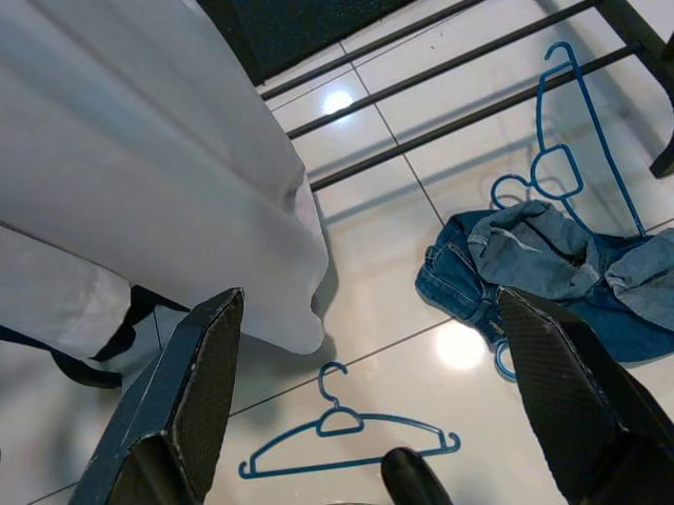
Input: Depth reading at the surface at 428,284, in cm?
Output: Close to 69.4 cm.
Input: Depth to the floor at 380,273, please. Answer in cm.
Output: Maybe 76.3 cm.
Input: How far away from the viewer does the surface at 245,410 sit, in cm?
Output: Its depth is about 73.5 cm.
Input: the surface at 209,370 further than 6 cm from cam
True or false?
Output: true
